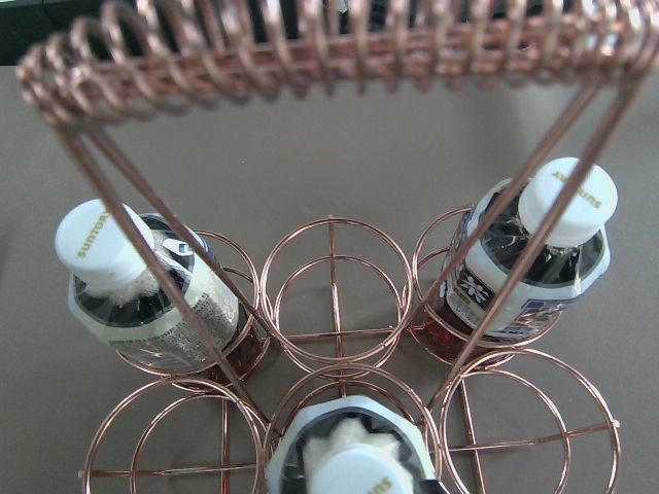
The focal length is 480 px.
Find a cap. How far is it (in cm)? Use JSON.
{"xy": [93, 246], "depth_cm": 17.2}
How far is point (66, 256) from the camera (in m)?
0.17
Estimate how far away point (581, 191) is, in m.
0.18
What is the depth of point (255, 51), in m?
0.07
